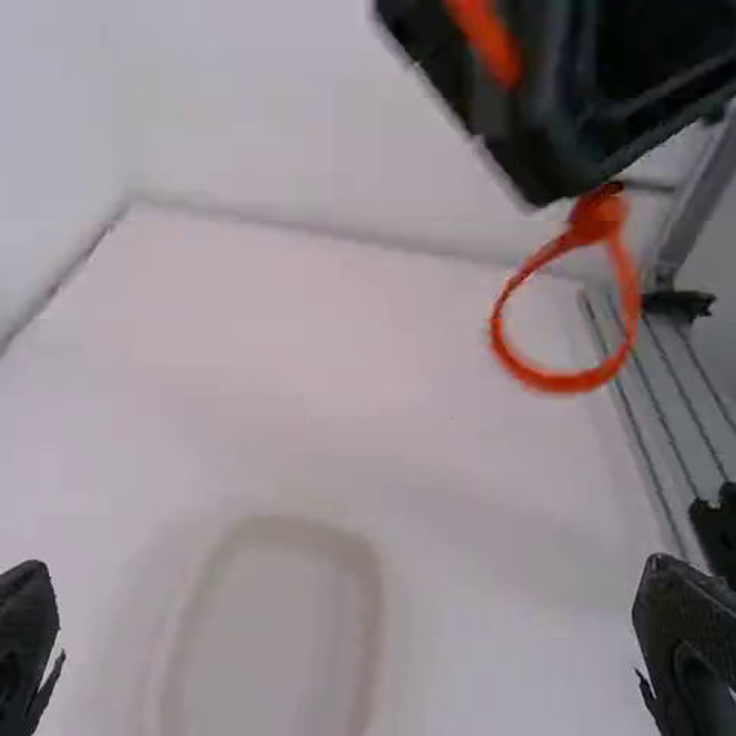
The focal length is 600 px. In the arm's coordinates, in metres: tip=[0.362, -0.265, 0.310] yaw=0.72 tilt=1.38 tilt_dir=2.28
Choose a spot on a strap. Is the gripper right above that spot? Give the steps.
Strap: pixel (598, 215)
Going straight down, the gripper lands: below the picture
Error right in the picture ≈ 0.038 m
Error up in the picture ≈ 0.041 m
Picture right, in the arm's axes = (cos(yaw), sin(yaw)) = (cos(0.72), sin(0.72)) = (0.752, 0.659)
Picture up, in the arm's axes = (-sin(yaw), cos(yaw)) = (-0.659, 0.752)
Move = error right * picture right + error up * picture up = 0.038 * (0.752, 0.659) + 0.041 * (-0.659, 0.752) = (0.002, 0.056) m
New position = tip + move = (0.362, -0.265) + (0.002, 0.056) = (0.364, -0.209) m
Length of the move = sqrt(0.002^2 + 0.056^2) = 0.056 m
Lined up (within 0.02 m)? 0.056 >= 0.02, so no
